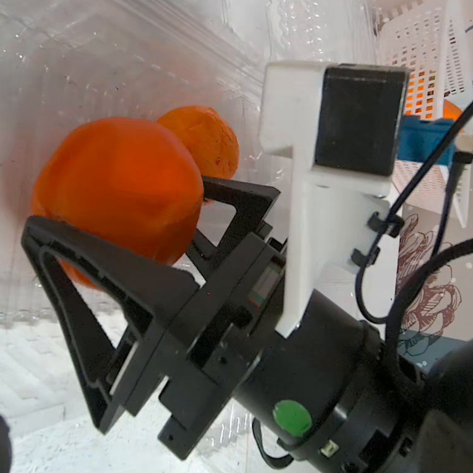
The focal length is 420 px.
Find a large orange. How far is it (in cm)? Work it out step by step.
Location: (118, 184)
Edges: (54, 152), (200, 209)
Size in the image = √((200 − 54)² + (209 − 152)²) = 157 px
Actual size ≈ 6.5 cm
Depth = focal length × actual size / size in the image = 420 × 6.5 / 157 = 17.4 cm
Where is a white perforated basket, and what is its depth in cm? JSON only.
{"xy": [423, 32], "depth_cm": 59.1}
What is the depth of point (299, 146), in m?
0.14
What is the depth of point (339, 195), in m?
0.15
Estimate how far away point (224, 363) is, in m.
0.14
